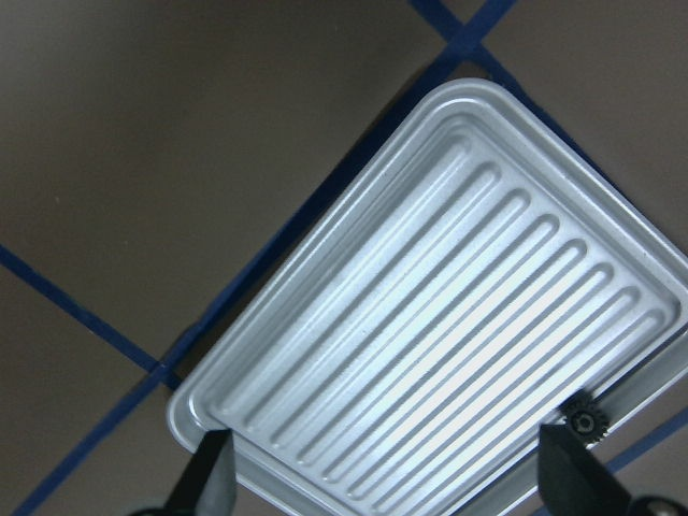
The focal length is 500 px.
- left-right and up-down from the gripper axis to the ribbed silvery tray at pixel 478,282: right by 2.3 in, up by 1.3 in
- the small dark toothed gear at pixel 586,419 depth from viewpoint: 10.9 in
- the small dark toothed gear at pixel 586,419 left or right of hand: right
- the ribbed silvery tray at pixel 478,282 camera range: 10.3 in
